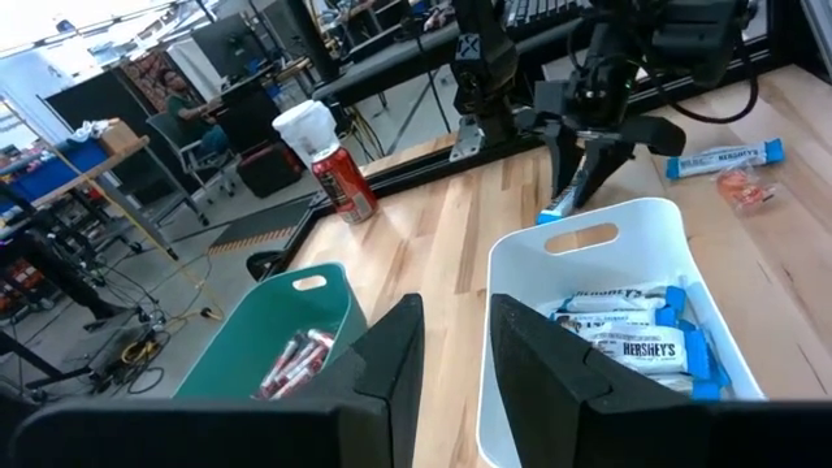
**Question:** With the camera turning leftward, would whatever is at the centre of the current view leave the shot earlier or later than the white bin near x=645, y=258?
**Answer:** later

**Question:** Hit the white bin near x=645, y=258 sideways toward the farthest side edge of the frame. Which way is that, right or left?
**Answer:** left

